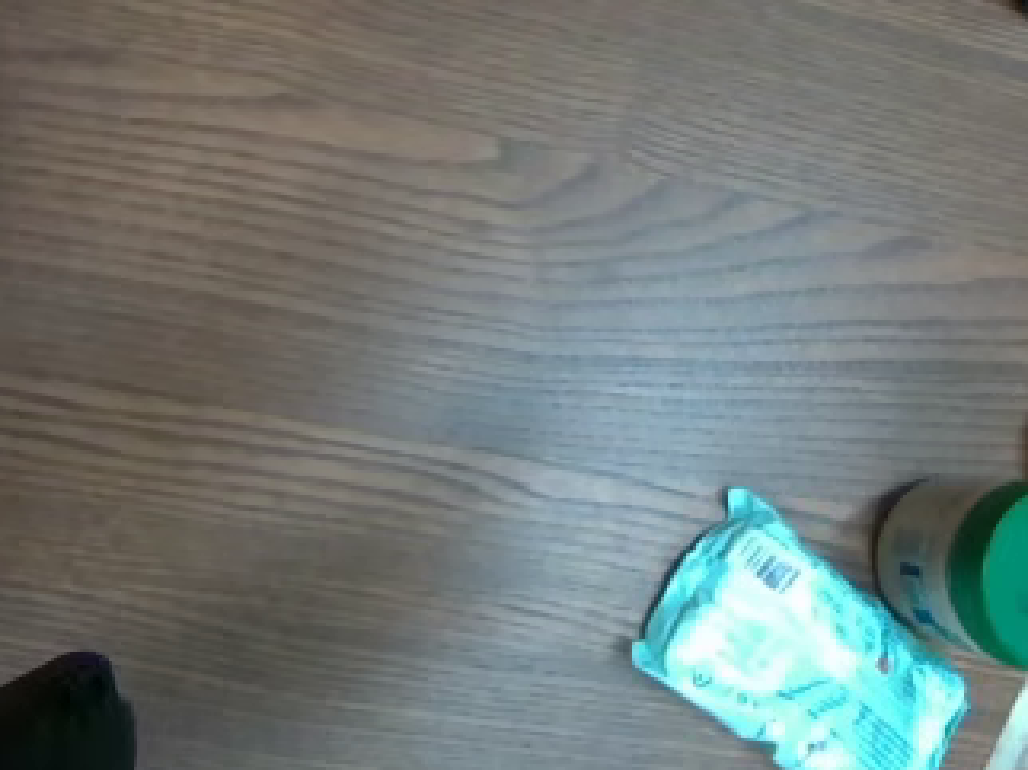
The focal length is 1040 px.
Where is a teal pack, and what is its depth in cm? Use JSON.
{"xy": [771, 643], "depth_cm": 39.0}
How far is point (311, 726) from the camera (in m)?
0.38
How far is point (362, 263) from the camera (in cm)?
39.7
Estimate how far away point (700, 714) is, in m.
0.41
